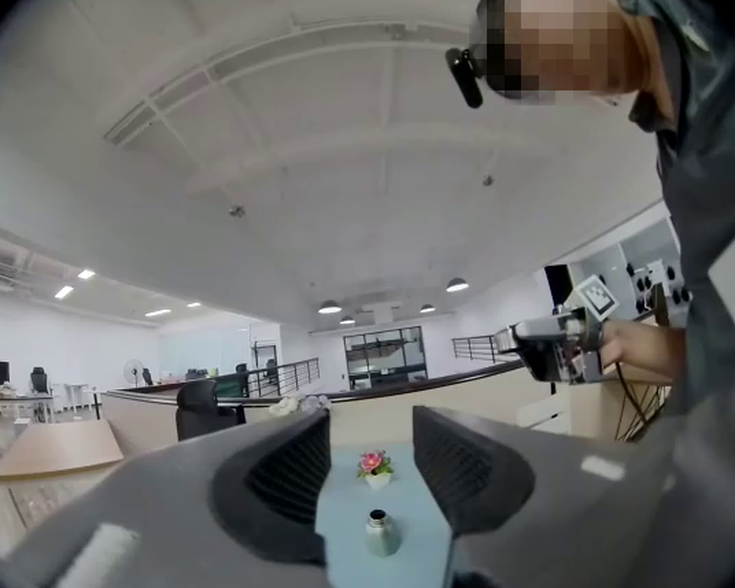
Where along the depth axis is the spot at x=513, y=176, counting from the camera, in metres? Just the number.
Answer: 2.637
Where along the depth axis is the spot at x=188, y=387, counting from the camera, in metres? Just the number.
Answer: 0.849
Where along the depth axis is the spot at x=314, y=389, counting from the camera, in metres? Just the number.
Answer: 5.907
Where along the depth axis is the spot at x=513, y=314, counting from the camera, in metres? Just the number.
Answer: 4.414
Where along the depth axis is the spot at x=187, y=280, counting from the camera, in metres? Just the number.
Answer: 2.214
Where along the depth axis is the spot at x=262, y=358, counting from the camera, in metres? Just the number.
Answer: 5.014
